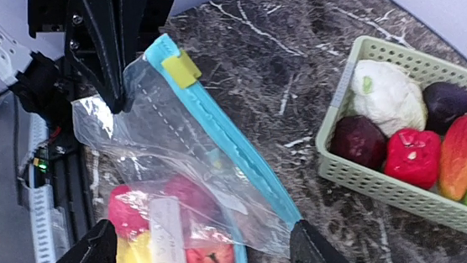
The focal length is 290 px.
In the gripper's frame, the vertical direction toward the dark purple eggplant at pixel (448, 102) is down.
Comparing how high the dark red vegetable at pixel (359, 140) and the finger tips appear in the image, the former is higher.
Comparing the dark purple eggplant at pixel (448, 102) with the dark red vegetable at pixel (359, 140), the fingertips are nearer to the dark red vegetable.
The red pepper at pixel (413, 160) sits 27.6 cm from the gripper's fingertips.
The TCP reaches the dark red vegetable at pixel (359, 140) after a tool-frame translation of 17.8 cm to the right, 9.2 cm down and 18.0 cm forward.
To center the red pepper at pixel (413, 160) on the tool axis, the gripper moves 22.7 cm to the right and 8.8 cm down.
